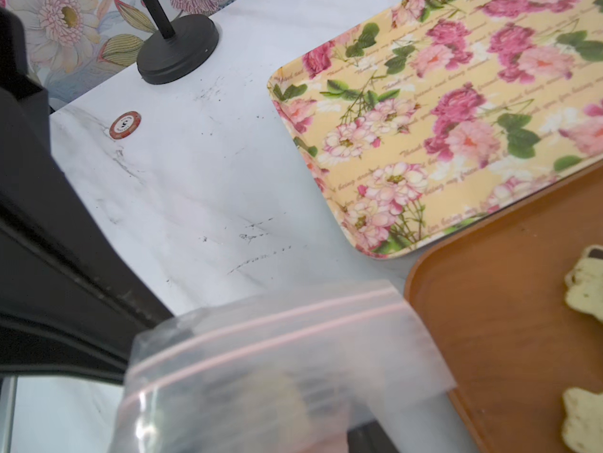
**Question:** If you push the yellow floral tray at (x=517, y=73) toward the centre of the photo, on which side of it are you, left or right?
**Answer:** Right

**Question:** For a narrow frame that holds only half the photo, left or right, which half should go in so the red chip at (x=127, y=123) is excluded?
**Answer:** Right

